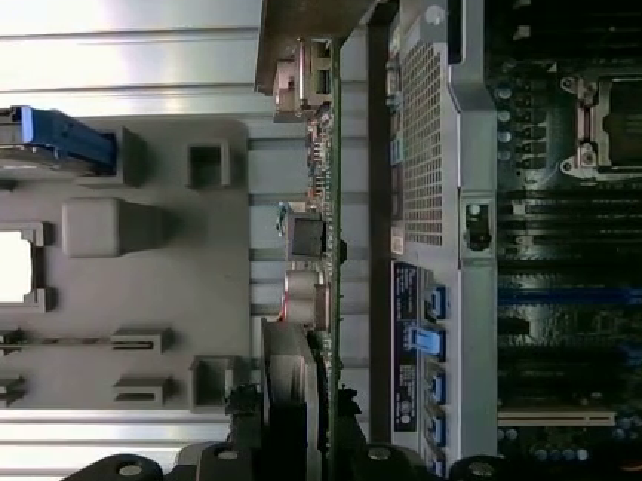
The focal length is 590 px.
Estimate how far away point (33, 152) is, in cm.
28.2
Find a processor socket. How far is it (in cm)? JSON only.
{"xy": [641, 118], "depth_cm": 38.8}
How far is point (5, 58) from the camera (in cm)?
42.8
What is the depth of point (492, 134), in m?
0.25
